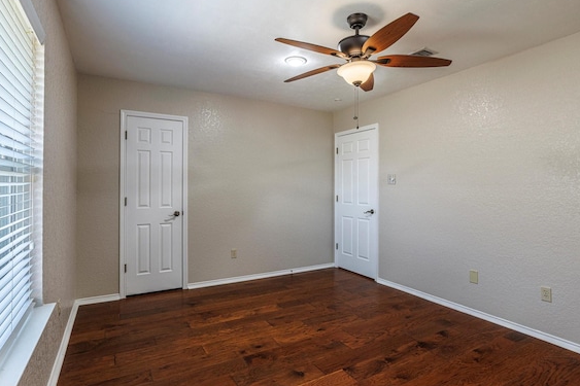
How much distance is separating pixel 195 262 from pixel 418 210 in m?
2.82

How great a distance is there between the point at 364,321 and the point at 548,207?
186cm

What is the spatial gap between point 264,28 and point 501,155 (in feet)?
7.83

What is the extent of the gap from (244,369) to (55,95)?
229cm

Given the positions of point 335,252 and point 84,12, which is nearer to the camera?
point 84,12

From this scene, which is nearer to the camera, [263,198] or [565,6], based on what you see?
[565,6]

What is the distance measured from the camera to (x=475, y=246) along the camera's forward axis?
10.4 feet

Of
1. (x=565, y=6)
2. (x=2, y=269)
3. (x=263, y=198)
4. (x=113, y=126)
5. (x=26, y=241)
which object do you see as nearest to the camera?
(x=2, y=269)

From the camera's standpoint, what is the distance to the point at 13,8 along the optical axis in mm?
1493

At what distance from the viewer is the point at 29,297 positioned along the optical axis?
5.95 ft

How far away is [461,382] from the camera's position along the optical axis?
6.93 feet

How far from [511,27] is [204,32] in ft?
7.64

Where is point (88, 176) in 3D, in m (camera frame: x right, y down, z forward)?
(-2.19, -0.18, 3.62)

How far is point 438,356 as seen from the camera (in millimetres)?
2417

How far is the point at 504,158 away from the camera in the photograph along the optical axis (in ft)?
9.56

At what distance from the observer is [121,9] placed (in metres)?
2.27

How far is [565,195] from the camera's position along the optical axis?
2.51 m

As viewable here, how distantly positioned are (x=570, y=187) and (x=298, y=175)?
3201 mm

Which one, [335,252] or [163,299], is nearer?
[163,299]

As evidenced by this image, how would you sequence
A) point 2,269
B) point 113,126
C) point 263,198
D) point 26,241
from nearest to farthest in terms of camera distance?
point 2,269 → point 26,241 → point 113,126 → point 263,198

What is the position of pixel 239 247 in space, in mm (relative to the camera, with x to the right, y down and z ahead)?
(-676, 737, 4440)

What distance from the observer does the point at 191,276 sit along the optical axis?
4.16m

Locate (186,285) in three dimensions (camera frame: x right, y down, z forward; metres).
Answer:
(-1.28, 1.15, 4.13)
